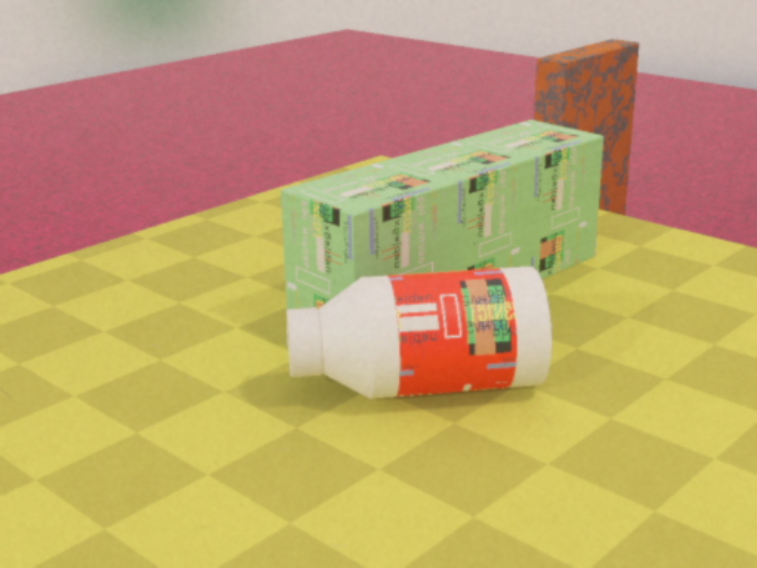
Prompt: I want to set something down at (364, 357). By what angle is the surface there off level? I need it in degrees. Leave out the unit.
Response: 84

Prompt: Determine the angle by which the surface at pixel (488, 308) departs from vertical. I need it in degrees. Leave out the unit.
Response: 46

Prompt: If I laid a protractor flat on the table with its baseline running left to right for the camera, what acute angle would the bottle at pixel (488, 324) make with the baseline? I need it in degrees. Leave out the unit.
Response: 8

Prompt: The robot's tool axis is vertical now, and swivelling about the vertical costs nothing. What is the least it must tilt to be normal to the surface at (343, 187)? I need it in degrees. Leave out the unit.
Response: 0

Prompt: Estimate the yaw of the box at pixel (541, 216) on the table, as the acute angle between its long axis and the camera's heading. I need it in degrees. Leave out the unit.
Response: 47

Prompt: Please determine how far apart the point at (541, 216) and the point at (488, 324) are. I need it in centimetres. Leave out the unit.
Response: 14.9

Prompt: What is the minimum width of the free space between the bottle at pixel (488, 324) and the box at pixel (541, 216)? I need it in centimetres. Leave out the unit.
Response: 0.5

